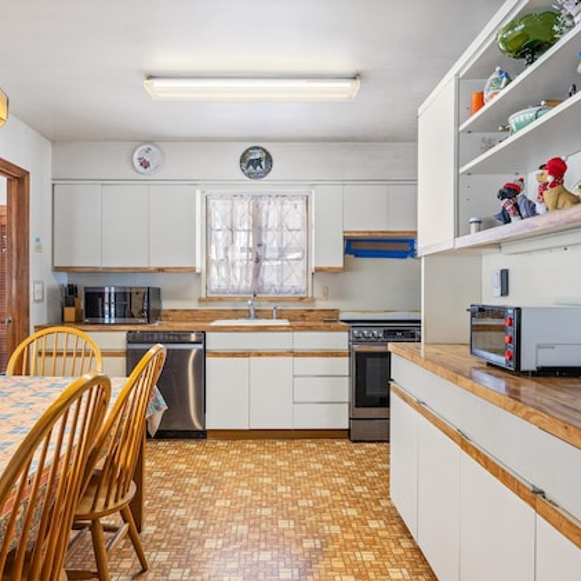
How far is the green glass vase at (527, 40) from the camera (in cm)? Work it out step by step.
Edges: (495, 38), (558, 37)
Real span: about 21.4 cm
Apparent span = sqrt((558 - 495)^2 + (38 - 37)^2) = 63 px
Focal length: about 520 px
Distance from the camera = focal length * real span / apparent span = 520 * 21.4 / 63 = 176.6 cm
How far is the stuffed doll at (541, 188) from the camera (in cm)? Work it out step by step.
Edges: (542, 164), (541, 213)
Real span: about 18.0 cm
Apparent span = sqrt((542 - 541)^2 + (213 - 164)^2) = 49 px
Distance from the camera = focal length * real span / apparent span = 520 * 18.0 / 49 = 191.0 cm
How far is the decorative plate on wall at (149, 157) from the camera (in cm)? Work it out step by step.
Edges: (131, 159), (162, 159)
Real span: about 26.0 cm
Apparent span = 162 - 131 = 31 px
Distance from the camera = focal length * real span / apparent span = 520 * 26.0 / 31 = 436.1 cm
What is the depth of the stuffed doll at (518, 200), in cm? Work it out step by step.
Edges: (512, 181), (512, 222)
Real span: about 16.0 cm
Apparent span = 222 - 181 = 41 px
Distance from the camera = focal length * real span / apparent span = 520 * 16.0 / 41 = 202.9 cm
